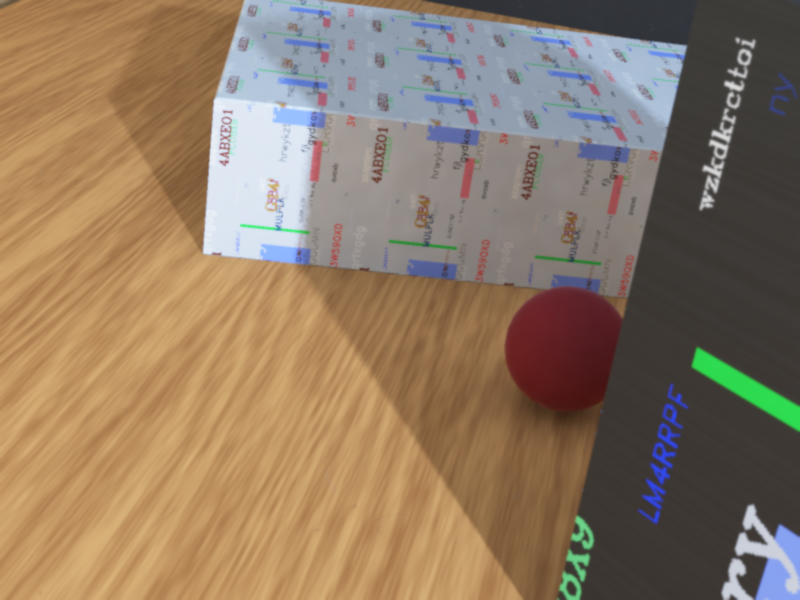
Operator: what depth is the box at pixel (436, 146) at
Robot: about 18.4 inches
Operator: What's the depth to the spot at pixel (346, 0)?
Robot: about 34.5 inches
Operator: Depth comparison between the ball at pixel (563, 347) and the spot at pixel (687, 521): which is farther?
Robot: the ball at pixel (563, 347)
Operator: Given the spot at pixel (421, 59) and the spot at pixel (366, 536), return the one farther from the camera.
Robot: the spot at pixel (421, 59)
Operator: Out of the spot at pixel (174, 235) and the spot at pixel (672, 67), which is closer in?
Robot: the spot at pixel (174, 235)
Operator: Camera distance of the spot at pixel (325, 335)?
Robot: about 17.3 inches
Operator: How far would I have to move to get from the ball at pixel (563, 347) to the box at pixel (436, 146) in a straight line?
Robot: about 4.3 inches
